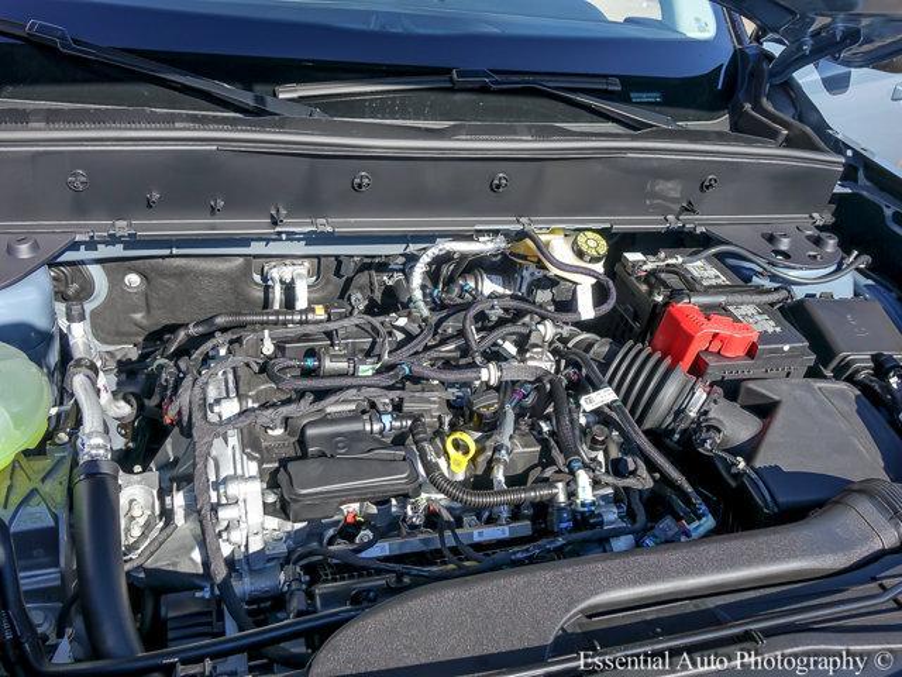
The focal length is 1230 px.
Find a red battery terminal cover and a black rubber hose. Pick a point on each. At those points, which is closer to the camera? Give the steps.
Red battery terminal cover: at (701, 336), depth ≈ 156.1 cm
Black rubber hose: at (102, 562), depth ≈ 127.4 cm
Comparison: 127.4 < 156.1
Closer to the camera: black rubber hose
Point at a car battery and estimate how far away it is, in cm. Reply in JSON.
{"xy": [709, 279], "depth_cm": 167.7}
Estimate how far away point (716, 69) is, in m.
1.852
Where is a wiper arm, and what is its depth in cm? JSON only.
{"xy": [493, 83], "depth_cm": 166.4}
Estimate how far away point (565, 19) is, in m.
1.762
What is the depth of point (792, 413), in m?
1.520
